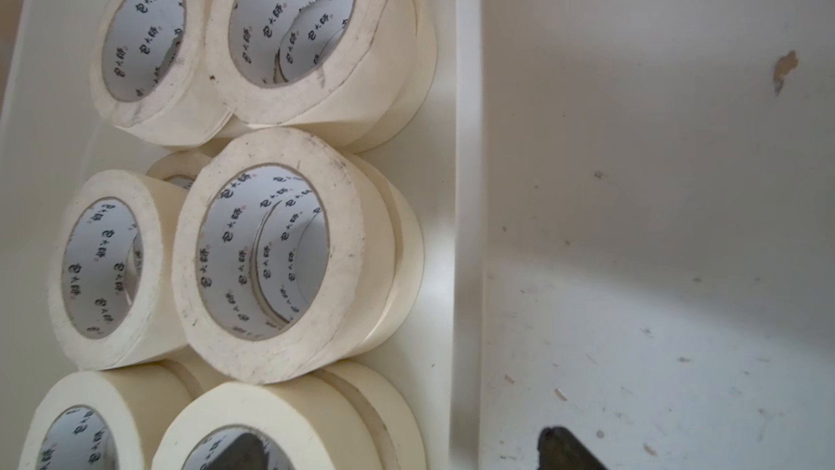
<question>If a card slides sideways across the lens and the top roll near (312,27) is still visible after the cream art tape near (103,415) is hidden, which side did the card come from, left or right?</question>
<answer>left</answer>
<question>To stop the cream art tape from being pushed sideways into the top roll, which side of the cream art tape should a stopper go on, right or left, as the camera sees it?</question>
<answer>right</answer>
